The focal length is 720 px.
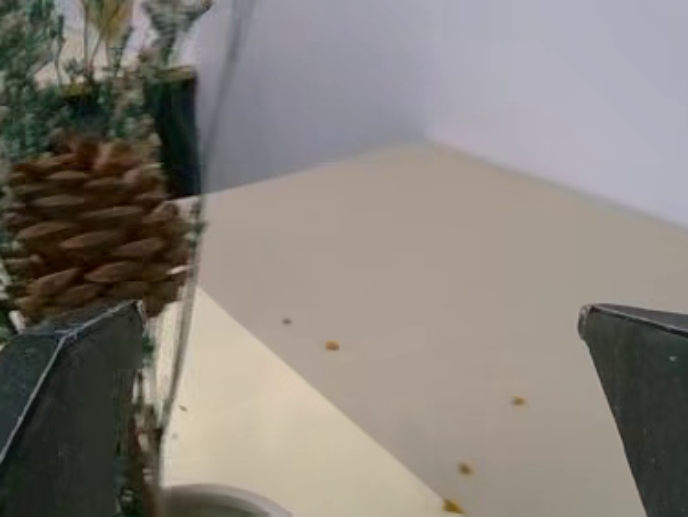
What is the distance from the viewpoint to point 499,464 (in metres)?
0.373

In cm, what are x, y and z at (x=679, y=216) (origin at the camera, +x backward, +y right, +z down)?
(-62.8, 28.7, -3.6)

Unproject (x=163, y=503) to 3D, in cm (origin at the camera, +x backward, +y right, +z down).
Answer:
(-17.2, -4.4, 5.9)

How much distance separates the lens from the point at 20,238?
0.467 ft

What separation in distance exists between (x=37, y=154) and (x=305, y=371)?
1.048 feet

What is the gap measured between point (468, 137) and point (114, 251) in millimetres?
702

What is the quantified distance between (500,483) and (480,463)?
16 millimetres

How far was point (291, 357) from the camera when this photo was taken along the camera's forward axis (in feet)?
1.540

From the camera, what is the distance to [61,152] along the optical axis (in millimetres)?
147

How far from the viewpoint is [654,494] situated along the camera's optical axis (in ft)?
0.285

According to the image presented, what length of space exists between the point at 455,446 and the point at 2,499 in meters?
0.350

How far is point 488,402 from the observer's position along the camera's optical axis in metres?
0.423

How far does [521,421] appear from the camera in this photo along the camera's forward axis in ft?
1.334

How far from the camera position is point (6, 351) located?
73mm

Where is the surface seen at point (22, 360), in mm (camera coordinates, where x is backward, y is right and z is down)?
(-72, -33, 10)

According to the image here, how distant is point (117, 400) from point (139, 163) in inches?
2.99

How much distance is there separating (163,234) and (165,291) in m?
0.013

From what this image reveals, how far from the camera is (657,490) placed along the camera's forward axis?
0.282 feet
